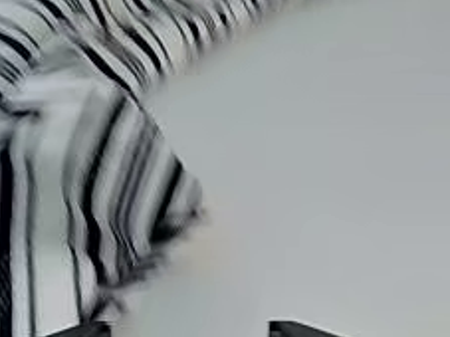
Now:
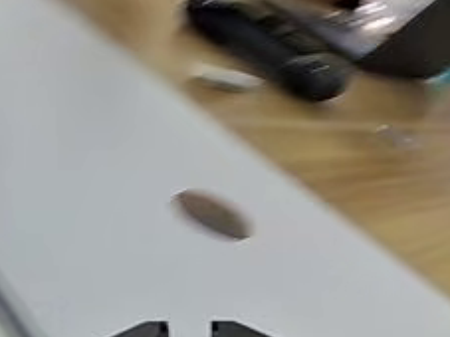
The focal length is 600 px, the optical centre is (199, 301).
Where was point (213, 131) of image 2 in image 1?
out of view
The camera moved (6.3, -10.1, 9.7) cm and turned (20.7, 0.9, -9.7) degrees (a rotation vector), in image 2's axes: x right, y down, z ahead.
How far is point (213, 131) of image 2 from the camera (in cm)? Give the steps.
In image 1: out of view, so can't triangulate
Estimated depth: about 51.2 cm
